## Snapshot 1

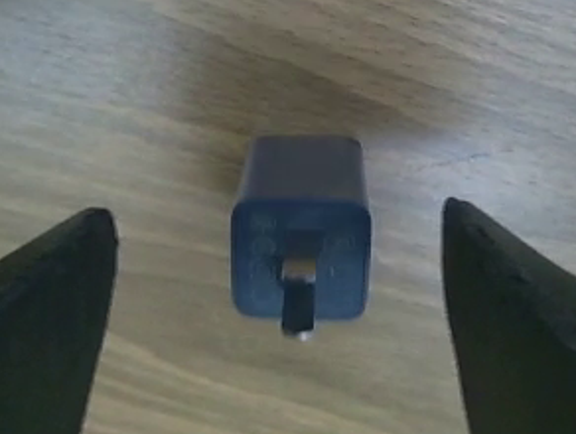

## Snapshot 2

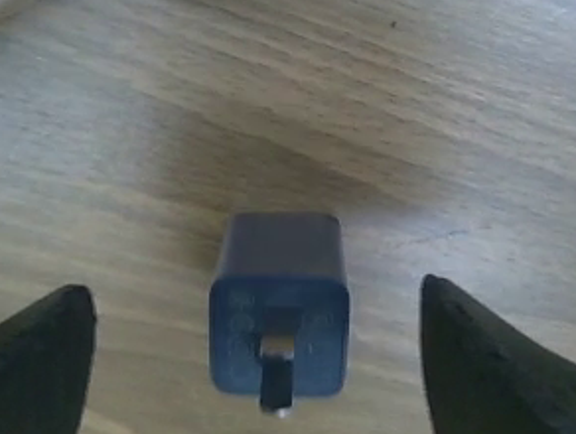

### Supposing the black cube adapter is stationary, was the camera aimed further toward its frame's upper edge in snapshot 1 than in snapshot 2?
No

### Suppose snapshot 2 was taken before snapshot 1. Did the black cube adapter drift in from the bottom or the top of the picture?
The bottom

